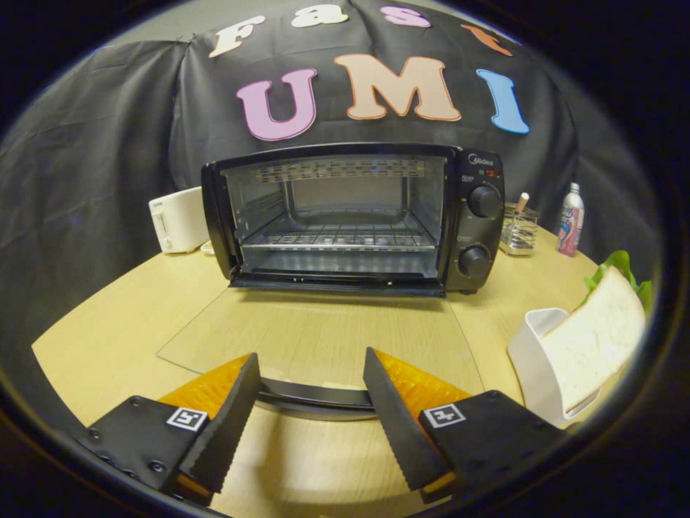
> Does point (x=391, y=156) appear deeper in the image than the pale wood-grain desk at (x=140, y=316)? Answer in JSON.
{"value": false}
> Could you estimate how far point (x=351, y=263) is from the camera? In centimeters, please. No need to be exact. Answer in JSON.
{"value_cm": 29}
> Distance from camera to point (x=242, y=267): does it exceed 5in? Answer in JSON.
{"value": true}
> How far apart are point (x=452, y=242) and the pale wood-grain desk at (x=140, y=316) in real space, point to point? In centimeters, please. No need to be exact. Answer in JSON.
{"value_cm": 44}
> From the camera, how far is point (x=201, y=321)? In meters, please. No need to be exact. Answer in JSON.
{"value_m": 0.25}
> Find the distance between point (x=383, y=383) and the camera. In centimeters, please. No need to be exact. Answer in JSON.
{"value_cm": 11}
